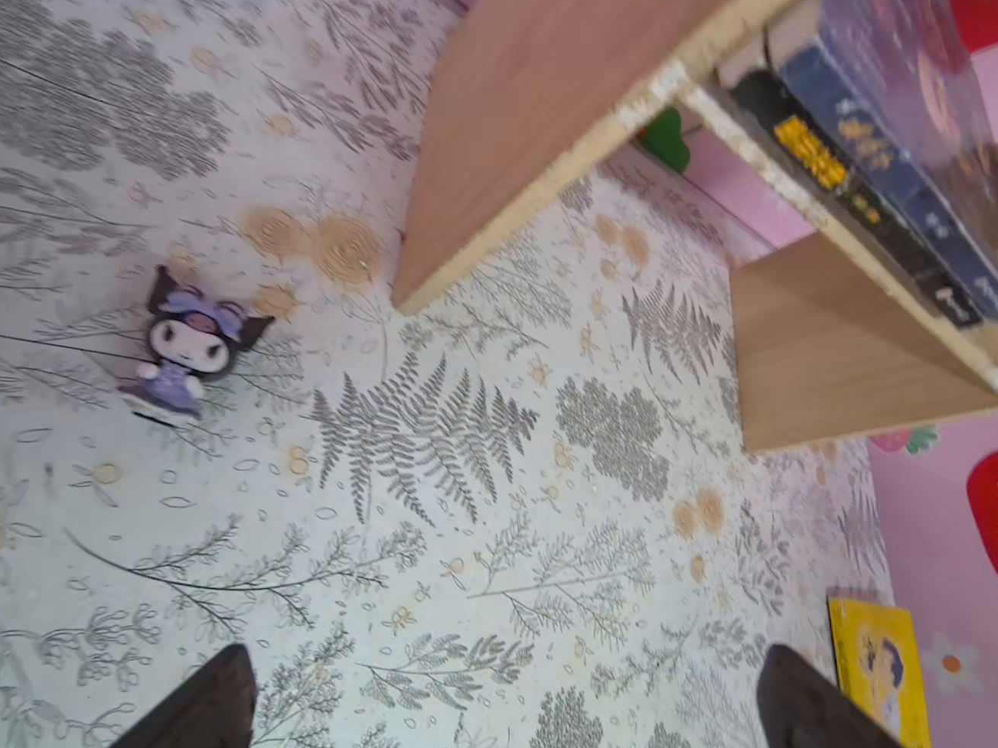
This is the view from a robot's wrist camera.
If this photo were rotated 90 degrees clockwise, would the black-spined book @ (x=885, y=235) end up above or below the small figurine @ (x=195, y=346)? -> below
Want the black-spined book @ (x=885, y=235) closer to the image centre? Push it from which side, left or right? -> right
